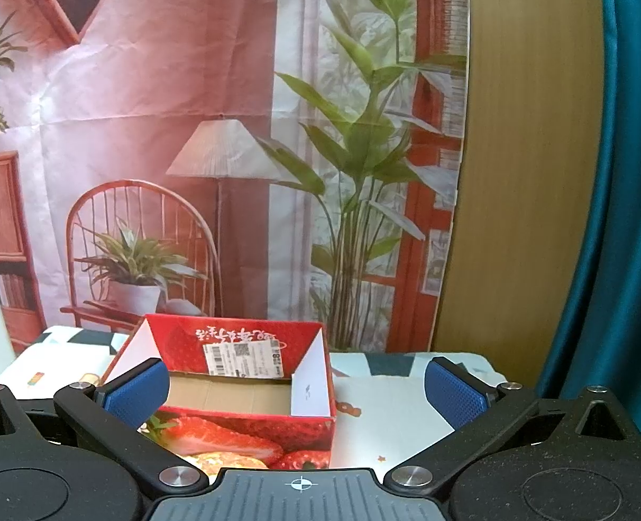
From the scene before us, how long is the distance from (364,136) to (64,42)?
0.740 meters

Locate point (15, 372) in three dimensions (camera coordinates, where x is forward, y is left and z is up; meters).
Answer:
(0.597, 0.609, -0.223)

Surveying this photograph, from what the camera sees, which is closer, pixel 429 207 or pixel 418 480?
pixel 418 480

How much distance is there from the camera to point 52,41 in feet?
2.226

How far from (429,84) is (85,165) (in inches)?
30.84

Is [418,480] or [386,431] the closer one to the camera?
[418,480]

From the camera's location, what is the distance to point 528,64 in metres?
0.670

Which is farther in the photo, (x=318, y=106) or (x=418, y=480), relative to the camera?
(x=318, y=106)

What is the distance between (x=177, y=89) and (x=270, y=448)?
0.699 m

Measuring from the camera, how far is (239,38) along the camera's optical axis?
27.60 inches

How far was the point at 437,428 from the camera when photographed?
23.34 inches

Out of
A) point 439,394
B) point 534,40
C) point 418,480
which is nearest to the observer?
point 418,480

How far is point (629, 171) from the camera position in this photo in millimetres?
459

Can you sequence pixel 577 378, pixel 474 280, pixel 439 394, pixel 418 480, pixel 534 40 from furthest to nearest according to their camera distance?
pixel 474 280 > pixel 534 40 > pixel 577 378 > pixel 439 394 > pixel 418 480

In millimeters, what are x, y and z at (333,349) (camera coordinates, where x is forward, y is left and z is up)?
(937, -32, -213)

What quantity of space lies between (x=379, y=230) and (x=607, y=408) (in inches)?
30.61

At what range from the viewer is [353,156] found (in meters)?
0.787

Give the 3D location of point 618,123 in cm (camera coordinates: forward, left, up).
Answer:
(48.8, -49.6, 22.7)

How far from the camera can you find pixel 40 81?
2.336 ft

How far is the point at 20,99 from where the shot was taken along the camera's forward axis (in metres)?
0.723

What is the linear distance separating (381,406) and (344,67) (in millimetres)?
640

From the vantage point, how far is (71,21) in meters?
0.665

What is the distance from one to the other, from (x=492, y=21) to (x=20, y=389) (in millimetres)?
1185
